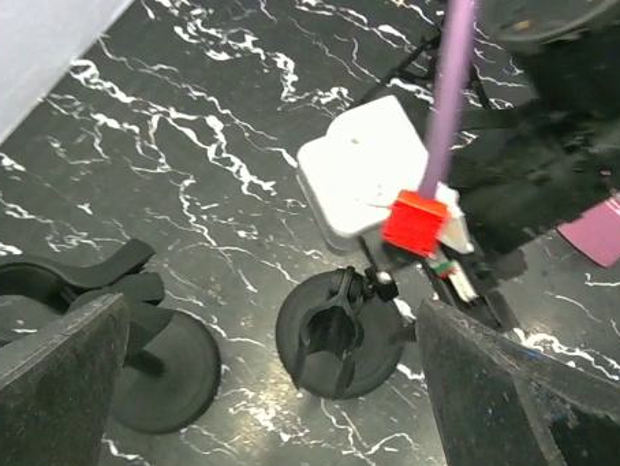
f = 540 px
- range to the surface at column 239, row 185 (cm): 54.3
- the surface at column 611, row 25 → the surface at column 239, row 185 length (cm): 40.9
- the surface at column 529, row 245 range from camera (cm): 52.3
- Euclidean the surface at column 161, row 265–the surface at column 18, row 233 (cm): 15.5
